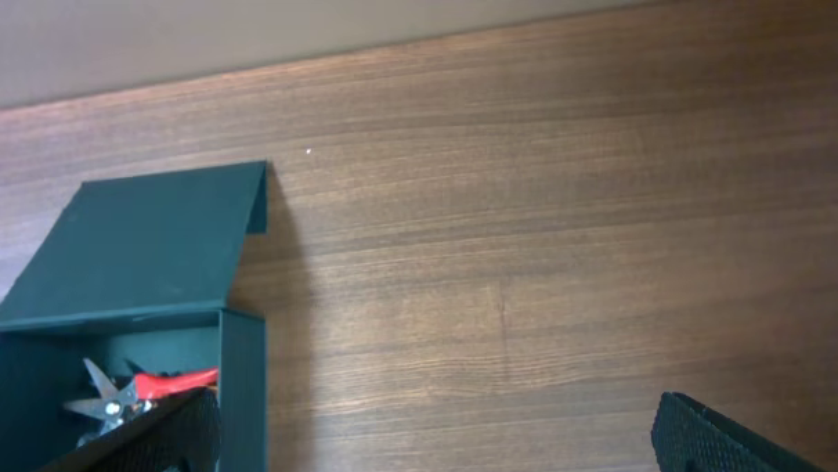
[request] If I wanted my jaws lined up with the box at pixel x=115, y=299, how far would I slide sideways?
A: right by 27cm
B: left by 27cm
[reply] B
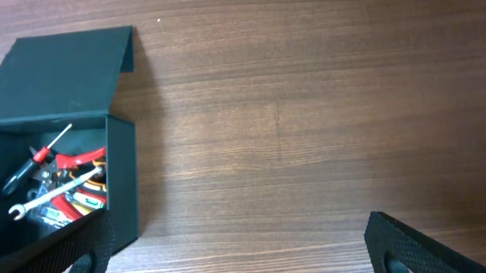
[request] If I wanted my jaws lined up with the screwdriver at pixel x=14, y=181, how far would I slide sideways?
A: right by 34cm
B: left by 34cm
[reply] B
